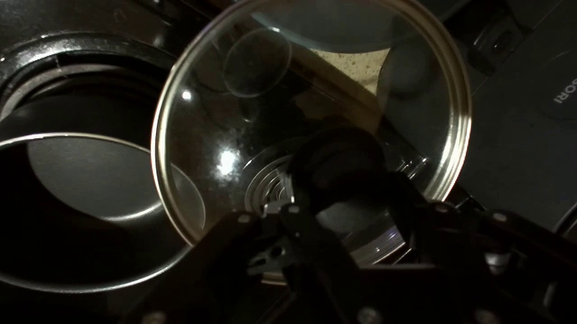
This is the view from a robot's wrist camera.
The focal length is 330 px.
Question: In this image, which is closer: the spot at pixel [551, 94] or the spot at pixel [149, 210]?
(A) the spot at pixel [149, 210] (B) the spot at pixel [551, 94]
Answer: B

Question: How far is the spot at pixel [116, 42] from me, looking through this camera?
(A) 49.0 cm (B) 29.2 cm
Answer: B

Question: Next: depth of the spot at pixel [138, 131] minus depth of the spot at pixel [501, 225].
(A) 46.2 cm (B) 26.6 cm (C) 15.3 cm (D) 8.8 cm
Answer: C

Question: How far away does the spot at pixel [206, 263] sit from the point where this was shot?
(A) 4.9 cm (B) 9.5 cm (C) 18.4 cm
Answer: B

